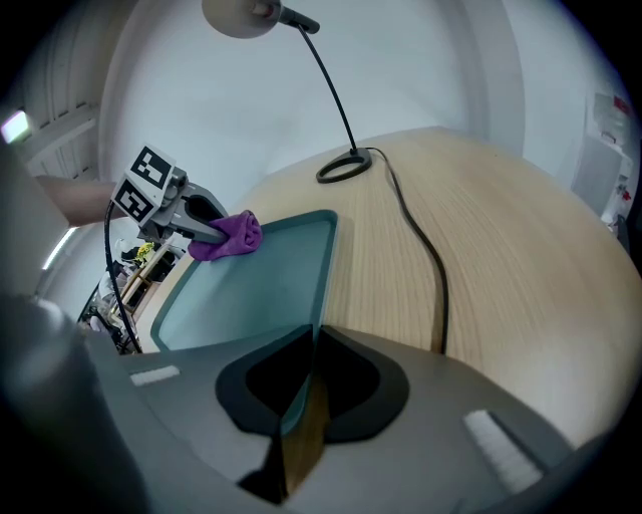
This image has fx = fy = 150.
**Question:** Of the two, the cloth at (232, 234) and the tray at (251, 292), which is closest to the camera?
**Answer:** Between the cloth at (232, 234) and the tray at (251, 292), the one more in the foreground is the tray.

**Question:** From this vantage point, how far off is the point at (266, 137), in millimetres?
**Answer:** The distance from the camera to the point at (266, 137) is 644 mm.

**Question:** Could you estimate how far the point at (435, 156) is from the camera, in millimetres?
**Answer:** The distance between the lens and the point at (435, 156) is 238 mm.

